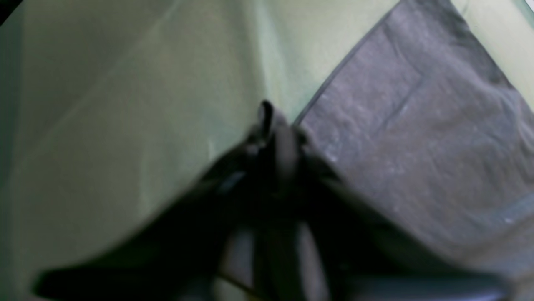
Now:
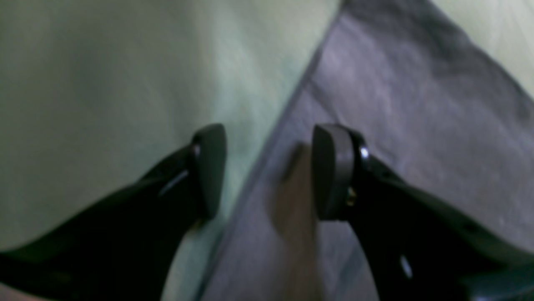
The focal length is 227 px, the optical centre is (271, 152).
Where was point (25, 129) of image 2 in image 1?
[129, 84]
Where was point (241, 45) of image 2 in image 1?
[271, 49]
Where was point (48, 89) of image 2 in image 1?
[145, 60]
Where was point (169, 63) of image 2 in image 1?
[224, 54]
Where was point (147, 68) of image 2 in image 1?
[210, 56]
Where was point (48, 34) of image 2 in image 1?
[147, 25]
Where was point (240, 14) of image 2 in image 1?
[272, 30]
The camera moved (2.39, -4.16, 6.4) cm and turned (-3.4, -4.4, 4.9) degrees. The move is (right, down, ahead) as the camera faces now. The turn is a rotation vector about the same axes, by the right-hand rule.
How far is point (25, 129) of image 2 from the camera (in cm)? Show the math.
Same point in image 1: (129, 84)
Lens distortion: too large to triangulate
Estimated depth: about 11.0 cm
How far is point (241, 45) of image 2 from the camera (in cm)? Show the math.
Same point in image 1: (271, 49)
Lens distortion: small
With the camera's turn undone = (271, 49) rotated by (3.4, 4.4, -4.9) degrees = (279, 32)
Shift in x = 279 - 241 = 38 px
Pixels from centre = 279 - 271 = 8 px
Depth = (focal length * move right - pixels from centre * move ahead) / shift = (227 * 2.39 - 8 * 6.4) / 38 = (542.53 - 51.2) / 38 = 491.33 / 38 = 12.9 cm
